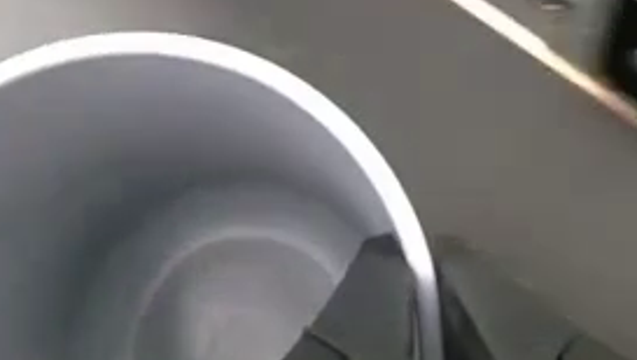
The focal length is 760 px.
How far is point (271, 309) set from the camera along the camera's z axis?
0.511 feet

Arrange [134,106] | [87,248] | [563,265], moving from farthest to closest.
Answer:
[563,265] → [87,248] → [134,106]

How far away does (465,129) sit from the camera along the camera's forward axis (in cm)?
19.0

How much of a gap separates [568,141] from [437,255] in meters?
0.097

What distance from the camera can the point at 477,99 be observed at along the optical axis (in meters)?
0.191

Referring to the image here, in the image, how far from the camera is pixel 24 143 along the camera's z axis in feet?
0.403

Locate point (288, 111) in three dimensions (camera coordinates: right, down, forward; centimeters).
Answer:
(-0.4, -1.0, 10.9)

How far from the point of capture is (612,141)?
7.00 inches

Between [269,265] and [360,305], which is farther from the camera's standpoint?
[269,265]

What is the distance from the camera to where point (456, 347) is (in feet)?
0.273

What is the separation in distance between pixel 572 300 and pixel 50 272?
0.112m

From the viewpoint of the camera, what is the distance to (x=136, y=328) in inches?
6.26

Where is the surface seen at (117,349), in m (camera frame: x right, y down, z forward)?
(-0.041, 0.034, 0.157)

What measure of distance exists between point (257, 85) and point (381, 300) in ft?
0.128

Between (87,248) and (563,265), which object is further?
(563,265)

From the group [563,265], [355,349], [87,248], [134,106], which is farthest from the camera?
[563,265]

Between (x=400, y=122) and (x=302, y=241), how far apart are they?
0.055 metres

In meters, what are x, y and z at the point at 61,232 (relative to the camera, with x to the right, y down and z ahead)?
(-0.047, 0.010, 0.143)

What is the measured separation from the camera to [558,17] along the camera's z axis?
0.640 feet

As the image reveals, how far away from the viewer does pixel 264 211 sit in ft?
0.508

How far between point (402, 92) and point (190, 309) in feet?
0.262

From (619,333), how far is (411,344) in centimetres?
11.0

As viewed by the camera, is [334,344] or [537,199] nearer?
[334,344]
